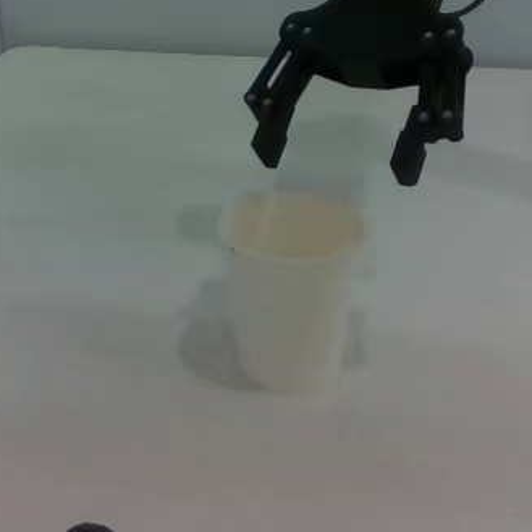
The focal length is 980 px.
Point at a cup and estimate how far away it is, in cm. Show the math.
Location: (291, 298)
Opposite edges: (292, 190), (292, 390)
Apparent span = 390 - 190 = 200 px
Actual span ≈ 9.8 cm
Distance = focal length · actual span / apparent span = 980 · 9.8 / 200 = 48.0 cm
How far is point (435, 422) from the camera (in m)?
0.464
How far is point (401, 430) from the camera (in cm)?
45.8
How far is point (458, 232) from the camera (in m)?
0.633
